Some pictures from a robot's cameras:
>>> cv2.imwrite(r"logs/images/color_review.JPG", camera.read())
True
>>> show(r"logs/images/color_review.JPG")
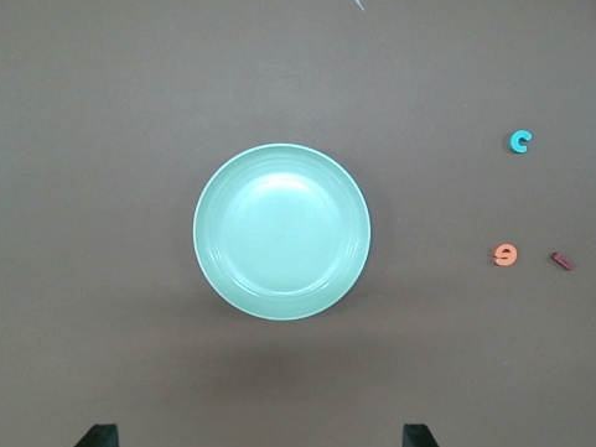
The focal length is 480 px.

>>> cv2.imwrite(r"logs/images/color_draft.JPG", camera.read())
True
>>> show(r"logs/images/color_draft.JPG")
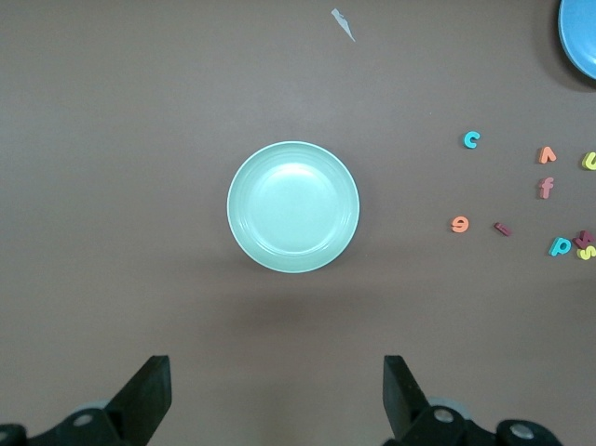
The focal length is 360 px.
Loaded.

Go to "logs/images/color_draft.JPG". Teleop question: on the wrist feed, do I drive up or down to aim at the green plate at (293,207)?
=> up
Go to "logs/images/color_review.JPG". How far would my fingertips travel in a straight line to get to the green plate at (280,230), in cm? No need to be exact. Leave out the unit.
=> 40
